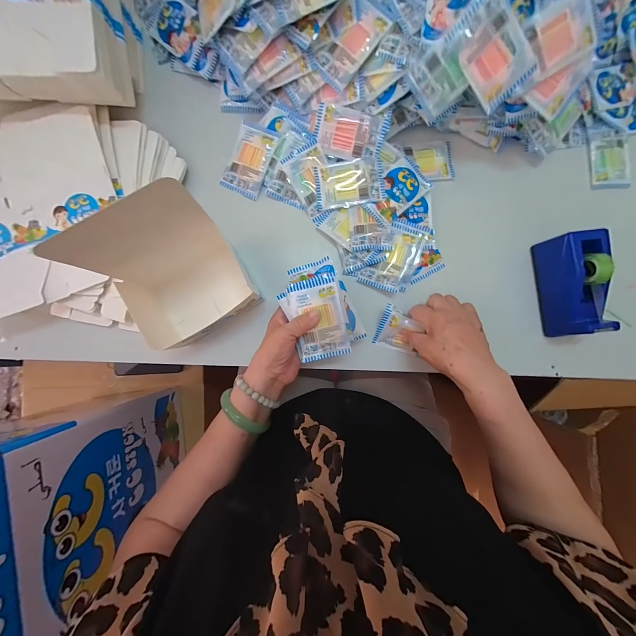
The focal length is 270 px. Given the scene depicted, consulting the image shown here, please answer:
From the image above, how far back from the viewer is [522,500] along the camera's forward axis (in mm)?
301

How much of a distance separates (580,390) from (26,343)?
1.17 meters

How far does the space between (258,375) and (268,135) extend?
35.8cm

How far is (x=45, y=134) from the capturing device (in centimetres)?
37.6

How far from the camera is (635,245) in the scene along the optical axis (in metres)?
0.48

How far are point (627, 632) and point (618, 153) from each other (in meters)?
0.62

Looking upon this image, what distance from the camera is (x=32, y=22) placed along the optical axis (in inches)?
12.72

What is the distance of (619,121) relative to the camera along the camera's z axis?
1.436 feet

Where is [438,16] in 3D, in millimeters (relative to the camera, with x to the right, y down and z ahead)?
(145, -362, 323)

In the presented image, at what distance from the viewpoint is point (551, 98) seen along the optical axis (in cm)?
34.4

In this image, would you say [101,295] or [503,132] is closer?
[101,295]

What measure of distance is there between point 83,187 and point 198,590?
18.77 inches

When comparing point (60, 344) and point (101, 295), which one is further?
point (60, 344)

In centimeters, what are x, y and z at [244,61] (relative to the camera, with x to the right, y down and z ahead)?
(-10.2, -35.6, 37.3)

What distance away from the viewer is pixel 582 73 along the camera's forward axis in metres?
0.33

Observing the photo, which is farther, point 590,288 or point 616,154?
point 616,154

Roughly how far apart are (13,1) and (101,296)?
0.35 meters

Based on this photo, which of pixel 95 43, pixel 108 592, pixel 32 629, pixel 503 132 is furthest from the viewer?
pixel 503 132

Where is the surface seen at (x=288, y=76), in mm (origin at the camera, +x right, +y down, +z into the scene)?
(-42, -348, 386)

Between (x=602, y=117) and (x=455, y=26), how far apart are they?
0.32 meters

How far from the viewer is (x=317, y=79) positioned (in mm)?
382

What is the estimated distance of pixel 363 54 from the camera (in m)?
0.36

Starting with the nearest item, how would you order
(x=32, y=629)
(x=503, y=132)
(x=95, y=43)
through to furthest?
(x=32, y=629), (x=95, y=43), (x=503, y=132)
